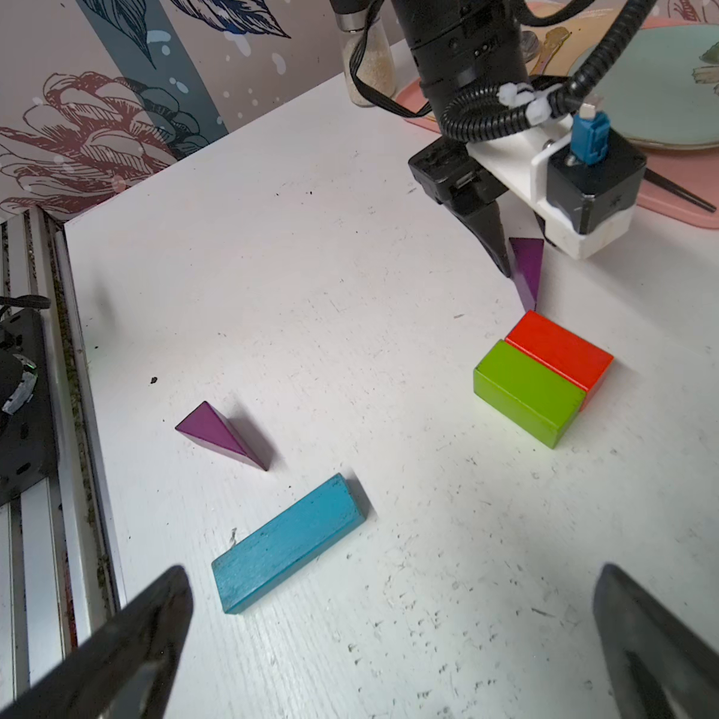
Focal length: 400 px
<question>How far left or right of the fingertips is the blue bar near (287, 541)?</question>
<answer>Left: 2.5 inches.</answer>
<question>Compute the distance along the gripper's forward axis from the finger tips to the blue bar near (287, 541).</question>
<answer>Roughly 4.1 inches.</answer>
